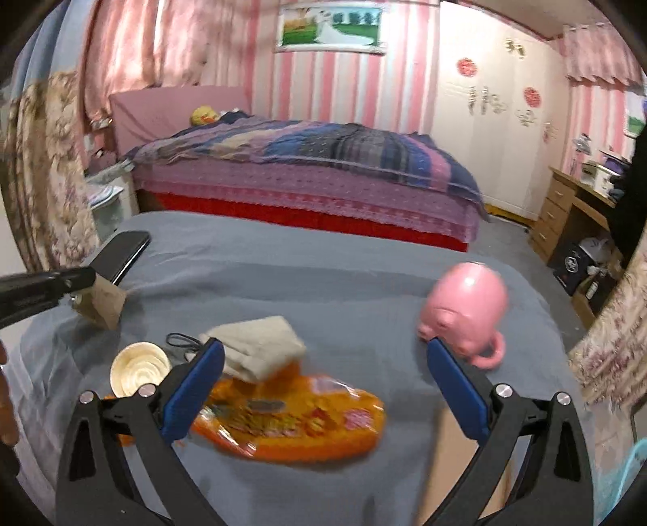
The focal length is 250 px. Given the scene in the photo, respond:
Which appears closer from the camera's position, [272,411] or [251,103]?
[272,411]

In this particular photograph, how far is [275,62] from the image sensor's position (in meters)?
2.29

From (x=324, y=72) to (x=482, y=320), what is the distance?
3134mm

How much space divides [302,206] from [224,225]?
31.36 inches

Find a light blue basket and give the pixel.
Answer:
(625, 482)

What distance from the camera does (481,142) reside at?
1811 millimetres

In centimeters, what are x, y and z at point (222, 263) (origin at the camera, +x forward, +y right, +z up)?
(28.1, -12.2, 0.2)

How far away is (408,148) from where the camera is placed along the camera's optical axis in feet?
3.44

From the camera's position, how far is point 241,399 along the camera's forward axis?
0.507 ft

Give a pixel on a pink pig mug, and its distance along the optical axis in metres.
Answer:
[465,312], 0.177 metres

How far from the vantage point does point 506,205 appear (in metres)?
2.02

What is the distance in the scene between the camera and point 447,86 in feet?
5.33

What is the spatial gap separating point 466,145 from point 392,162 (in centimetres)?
155.8

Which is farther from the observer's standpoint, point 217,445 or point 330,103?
point 330,103

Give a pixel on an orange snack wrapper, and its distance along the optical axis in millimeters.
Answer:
(291, 417), 151 millimeters

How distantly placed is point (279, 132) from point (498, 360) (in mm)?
1565

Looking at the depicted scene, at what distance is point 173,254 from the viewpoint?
29.3cm

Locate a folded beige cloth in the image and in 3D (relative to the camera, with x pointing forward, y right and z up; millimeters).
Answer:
[259, 350], at (153, -42, -56)

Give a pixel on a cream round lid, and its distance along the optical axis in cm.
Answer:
[140, 370], 15.7 cm

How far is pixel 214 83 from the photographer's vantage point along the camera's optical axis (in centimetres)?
205.3

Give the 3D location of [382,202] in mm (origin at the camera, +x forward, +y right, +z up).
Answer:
(1031, 252, 269)

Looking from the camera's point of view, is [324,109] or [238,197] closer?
[238,197]
